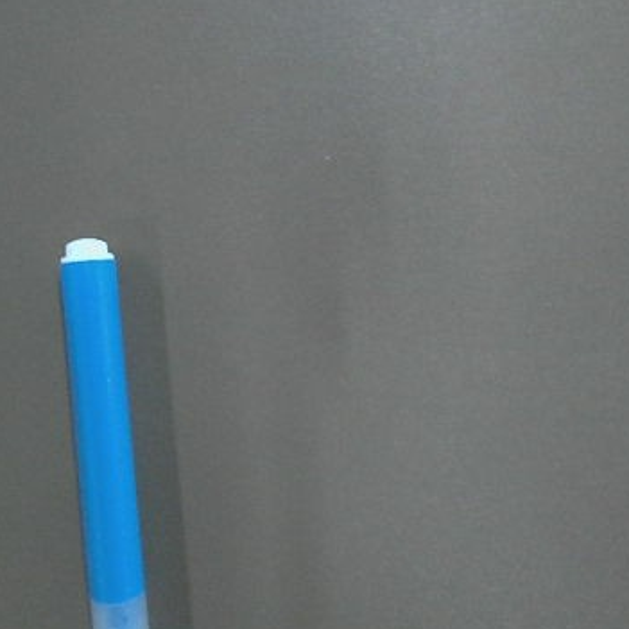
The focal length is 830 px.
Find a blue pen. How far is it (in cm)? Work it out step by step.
Location: (101, 407)
Endpoints: (75, 456), (131, 451)
Apparent size = √((131 - 75)² + (456 - 451)²) = 56 px
True size ≈ 1.5 cm
Distance from the camera = focal length × true size / apparent size = 830 × 1.5 / 56 = 22.2 cm
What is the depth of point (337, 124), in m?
0.233
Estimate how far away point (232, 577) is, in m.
0.225
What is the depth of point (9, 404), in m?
0.231
